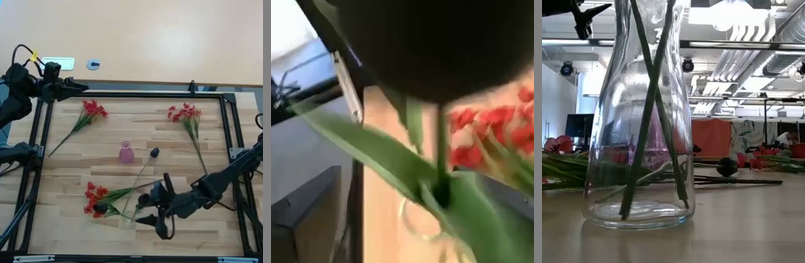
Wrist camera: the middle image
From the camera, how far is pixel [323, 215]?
Maybe 0.076 m.
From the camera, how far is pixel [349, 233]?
Maybe 0.354 m.
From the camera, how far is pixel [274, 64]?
Maybe 3.151 m.
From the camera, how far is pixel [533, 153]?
Maybe 0.318 m.
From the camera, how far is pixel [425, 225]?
Maybe 0.324 m.
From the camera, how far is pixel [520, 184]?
Maybe 0.309 m.
